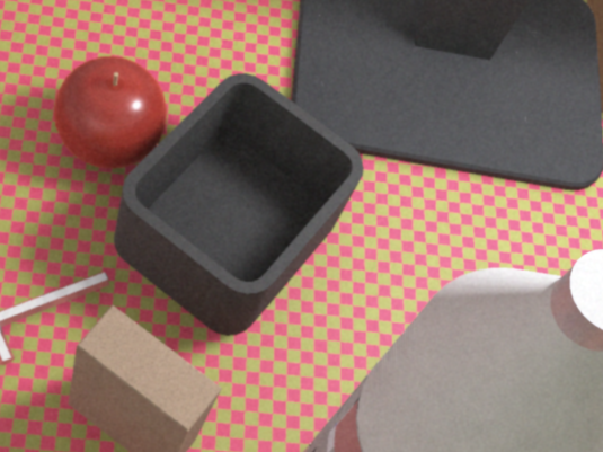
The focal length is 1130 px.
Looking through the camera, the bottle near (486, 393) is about 41.4cm away.
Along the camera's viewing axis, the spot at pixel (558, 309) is 38.5cm out.
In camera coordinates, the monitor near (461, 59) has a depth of 80.1cm.
